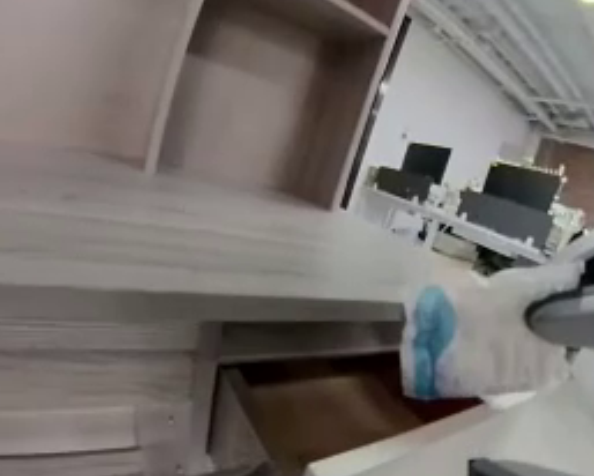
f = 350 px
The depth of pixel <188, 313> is 12.2 centimeters.
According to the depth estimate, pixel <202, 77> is 50.4 centimeters from the camera.
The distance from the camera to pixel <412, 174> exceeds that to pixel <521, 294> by 296.2 centimeters.
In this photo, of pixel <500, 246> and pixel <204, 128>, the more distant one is pixel <500, 246>.
